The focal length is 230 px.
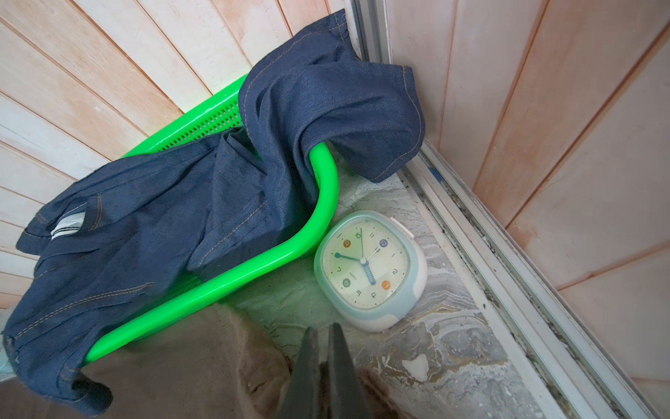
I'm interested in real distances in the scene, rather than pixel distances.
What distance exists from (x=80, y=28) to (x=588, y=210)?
19.18 inches

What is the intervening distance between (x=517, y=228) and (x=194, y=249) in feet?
1.190

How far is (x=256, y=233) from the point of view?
0.885 ft

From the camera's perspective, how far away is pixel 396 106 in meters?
0.227

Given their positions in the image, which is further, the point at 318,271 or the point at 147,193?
the point at 147,193

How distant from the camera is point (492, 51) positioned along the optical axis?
0.181 m

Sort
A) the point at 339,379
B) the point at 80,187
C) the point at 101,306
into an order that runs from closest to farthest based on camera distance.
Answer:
the point at 339,379, the point at 101,306, the point at 80,187

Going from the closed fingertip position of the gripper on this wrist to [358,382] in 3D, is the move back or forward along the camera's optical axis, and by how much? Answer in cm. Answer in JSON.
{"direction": "back", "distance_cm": 3.0}

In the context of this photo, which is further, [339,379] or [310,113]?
[310,113]

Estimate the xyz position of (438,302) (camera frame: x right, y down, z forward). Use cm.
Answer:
(11.1, 8.4, 21.7)

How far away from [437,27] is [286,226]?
0.232 meters

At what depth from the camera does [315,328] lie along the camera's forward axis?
0.247m

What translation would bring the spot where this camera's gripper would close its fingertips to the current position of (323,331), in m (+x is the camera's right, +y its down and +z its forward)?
(0.006, 0.071, 0.148)

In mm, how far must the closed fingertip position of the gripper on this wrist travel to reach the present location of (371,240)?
153

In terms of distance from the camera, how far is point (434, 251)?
9.30 inches

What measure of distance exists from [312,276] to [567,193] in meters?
0.232

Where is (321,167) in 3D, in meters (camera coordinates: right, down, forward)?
(0.003, -0.032, 0.211)

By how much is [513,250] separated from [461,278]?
0.275ft

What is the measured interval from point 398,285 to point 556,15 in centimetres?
19.3

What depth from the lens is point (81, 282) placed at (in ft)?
0.903

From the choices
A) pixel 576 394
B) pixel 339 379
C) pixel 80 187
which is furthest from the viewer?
pixel 80 187

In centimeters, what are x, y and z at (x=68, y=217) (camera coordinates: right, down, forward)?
(-34.3, 1.5, 32.2)

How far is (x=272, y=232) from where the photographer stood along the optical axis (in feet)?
0.824

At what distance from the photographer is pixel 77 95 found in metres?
0.291

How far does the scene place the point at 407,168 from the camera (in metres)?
0.305

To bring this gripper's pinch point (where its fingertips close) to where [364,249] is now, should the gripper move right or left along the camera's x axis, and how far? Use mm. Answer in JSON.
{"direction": "right", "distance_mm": 47}

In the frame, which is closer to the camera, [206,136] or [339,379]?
[339,379]
